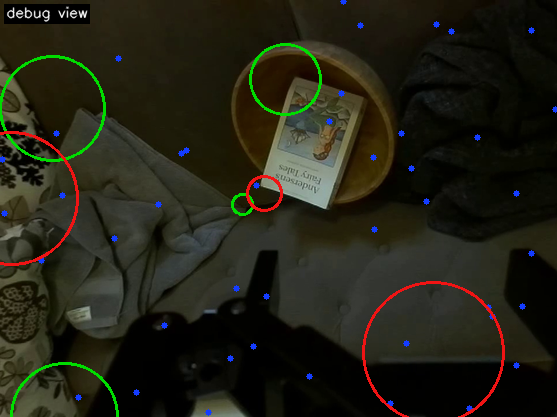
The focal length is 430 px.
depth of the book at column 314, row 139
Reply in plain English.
The depth is 70.7 cm.
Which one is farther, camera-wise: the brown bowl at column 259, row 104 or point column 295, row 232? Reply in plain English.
Point column 295, row 232 is deeper.
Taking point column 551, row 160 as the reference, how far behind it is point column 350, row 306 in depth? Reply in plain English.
The gap is 15.2 cm.
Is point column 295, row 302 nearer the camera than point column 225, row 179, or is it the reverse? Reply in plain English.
Point column 295, row 302, it seems.
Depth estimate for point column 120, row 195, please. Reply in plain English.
94.9 cm.
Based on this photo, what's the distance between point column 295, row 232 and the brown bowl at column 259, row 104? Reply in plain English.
About 28.8 cm, straight-line.
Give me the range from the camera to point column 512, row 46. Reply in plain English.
Estimated at 52.6 cm.
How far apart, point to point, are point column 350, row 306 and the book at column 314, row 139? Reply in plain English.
Estimated: 30.1 cm.
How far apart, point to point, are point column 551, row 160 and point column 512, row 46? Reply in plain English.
approx 18.3 cm
